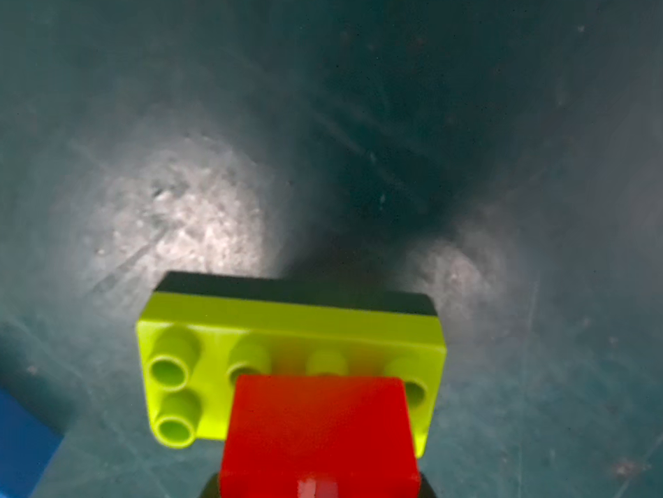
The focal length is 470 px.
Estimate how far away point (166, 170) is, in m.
0.093
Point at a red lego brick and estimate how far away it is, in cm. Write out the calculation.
Position in the image: (319, 473)
Opposite edges: (220, 491), (417, 494)
Span in the image = sqrt((417 - 220)^2 + (494 - 491)^2) = 197 px
Real span: about 2.9 cm
Depth = focal length * real span / span in the image = 470 * 2.9 / 197 = 6.9 cm
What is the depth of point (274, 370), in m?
0.091
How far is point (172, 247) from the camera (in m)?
0.101
